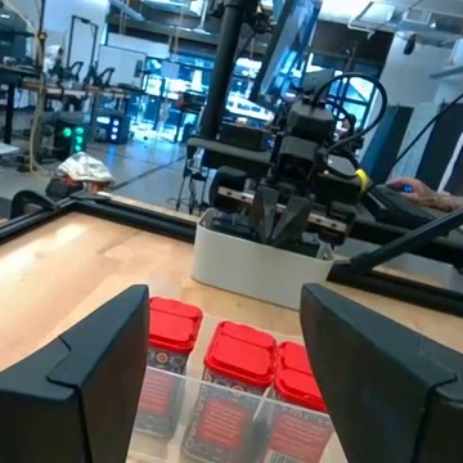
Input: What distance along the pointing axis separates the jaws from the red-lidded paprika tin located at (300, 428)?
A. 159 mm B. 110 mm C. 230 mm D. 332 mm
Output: B
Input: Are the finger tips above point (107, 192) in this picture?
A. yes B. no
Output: B
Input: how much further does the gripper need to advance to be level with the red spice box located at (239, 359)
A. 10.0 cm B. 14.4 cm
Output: B
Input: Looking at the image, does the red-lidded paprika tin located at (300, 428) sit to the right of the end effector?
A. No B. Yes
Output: B
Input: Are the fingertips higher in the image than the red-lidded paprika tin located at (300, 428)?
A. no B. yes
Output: B
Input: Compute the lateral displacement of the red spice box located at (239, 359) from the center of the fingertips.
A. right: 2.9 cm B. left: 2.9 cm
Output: A
